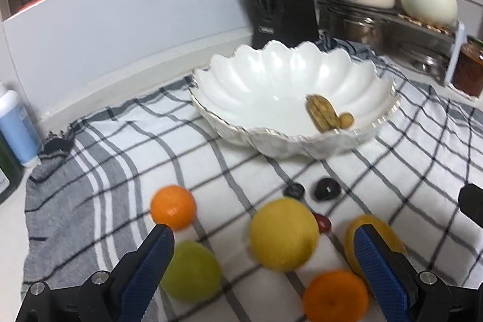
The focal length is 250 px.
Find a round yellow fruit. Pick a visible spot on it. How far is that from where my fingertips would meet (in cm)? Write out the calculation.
Where the fingertips would meet: pixel (263, 223), depth: about 13.1 cm
Round yellow fruit: pixel (283, 228), depth: about 17.5 cm
Forward = object depth - fingertip depth = 17.5 - 13.1 = 4.4 cm
Right of the fingertips: about 1.4 cm
Down from the fingertips: about 1.5 cm
Distance = sqrt(forward^2 + right^2 + down^2) = sqrt(4.4^2 + 1.4^2 + 1.5^2) = 4.9 cm
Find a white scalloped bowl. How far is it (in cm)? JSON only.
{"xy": [249, 94], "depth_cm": 40.0}
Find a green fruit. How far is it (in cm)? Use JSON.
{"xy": [193, 274], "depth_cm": 15.8}
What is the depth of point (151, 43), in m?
0.426
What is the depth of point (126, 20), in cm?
36.2
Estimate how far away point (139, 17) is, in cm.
37.6
